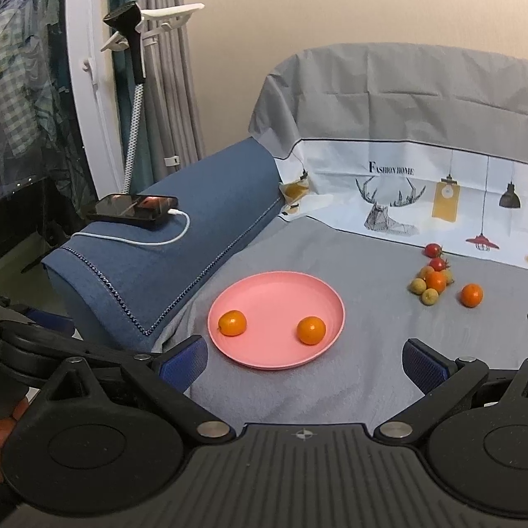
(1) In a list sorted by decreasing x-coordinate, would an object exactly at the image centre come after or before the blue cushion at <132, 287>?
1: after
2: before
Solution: 2: before
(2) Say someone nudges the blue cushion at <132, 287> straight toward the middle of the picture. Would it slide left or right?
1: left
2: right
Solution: 2: right
